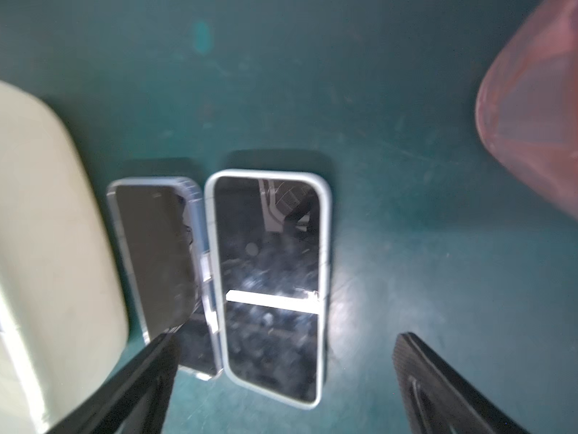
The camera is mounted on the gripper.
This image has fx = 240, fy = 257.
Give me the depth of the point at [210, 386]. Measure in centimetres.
Roughly 21.3 centimetres.
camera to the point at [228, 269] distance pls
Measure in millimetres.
162 millimetres from the camera.
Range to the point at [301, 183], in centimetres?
Depth: 13.1 centimetres.
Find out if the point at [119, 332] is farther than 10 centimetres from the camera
yes
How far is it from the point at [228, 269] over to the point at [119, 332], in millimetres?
My estimate is 132 millimetres.
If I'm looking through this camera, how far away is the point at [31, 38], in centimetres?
Estimated at 17.4 centimetres.
